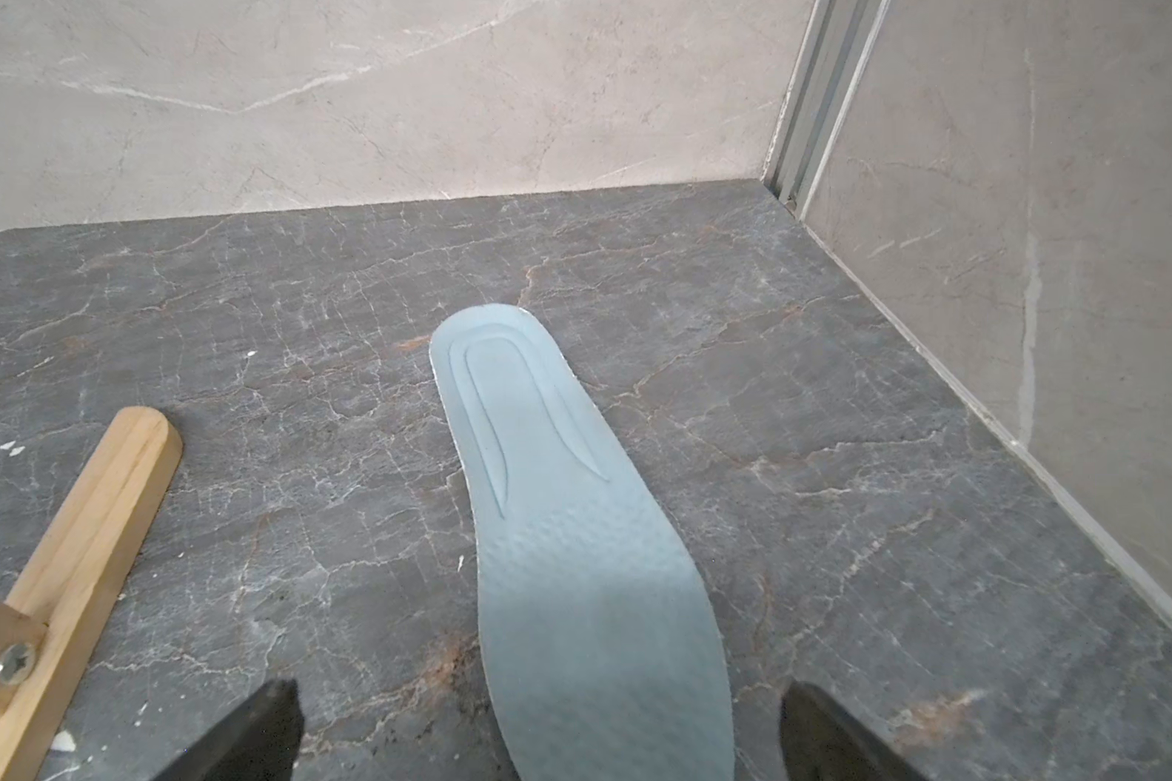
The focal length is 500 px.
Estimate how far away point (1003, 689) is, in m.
0.170
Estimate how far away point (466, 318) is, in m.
0.280
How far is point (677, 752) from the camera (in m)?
0.158
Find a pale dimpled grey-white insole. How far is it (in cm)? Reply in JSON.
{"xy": [600, 640], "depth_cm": 17.8}
